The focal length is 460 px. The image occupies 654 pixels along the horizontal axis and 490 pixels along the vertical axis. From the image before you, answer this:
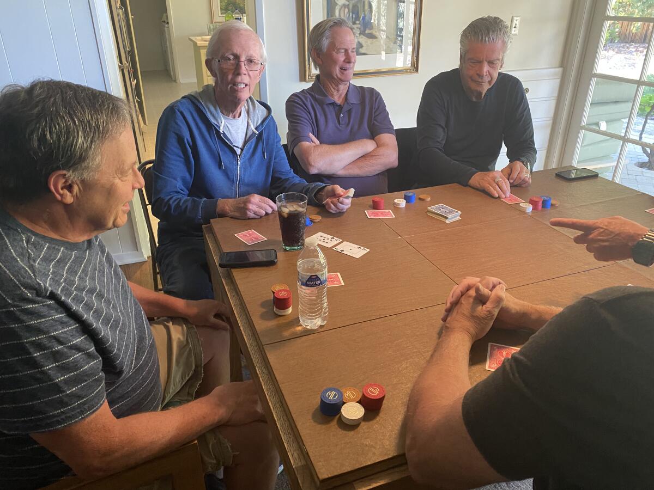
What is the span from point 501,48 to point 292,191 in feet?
4.11

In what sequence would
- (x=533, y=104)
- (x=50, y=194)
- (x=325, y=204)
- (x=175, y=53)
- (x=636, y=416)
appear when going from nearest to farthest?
(x=636, y=416), (x=50, y=194), (x=325, y=204), (x=533, y=104), (x=175, y=53)

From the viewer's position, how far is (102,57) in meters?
2.45

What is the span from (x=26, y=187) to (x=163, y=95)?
7.91m

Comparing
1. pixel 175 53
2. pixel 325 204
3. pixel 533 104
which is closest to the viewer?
pixel 325 204

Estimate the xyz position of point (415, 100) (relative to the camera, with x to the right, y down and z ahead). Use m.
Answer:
(0.68, -1.11, 3.51)

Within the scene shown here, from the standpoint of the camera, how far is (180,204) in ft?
5.79

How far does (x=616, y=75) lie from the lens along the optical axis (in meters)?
3.58

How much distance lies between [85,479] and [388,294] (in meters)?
0.79

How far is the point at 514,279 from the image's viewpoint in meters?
1.28

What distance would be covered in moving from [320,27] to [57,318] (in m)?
1.97

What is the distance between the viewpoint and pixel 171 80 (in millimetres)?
9594

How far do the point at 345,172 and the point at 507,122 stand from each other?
3.11 ft

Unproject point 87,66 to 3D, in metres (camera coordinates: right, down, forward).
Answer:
(-1.29, -0.96, 2.45)

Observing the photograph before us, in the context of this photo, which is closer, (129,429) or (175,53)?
(129,429)

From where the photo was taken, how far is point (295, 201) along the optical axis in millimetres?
1508

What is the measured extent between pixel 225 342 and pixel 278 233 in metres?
0.41

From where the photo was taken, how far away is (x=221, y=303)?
1.53 meters

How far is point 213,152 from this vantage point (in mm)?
1874

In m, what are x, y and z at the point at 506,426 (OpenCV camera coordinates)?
(0.24, 0.25, 0.62)

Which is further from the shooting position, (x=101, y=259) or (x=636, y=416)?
(x=101, y=259)

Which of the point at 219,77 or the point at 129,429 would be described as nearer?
the point at 129,429

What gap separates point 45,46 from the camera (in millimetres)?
2342
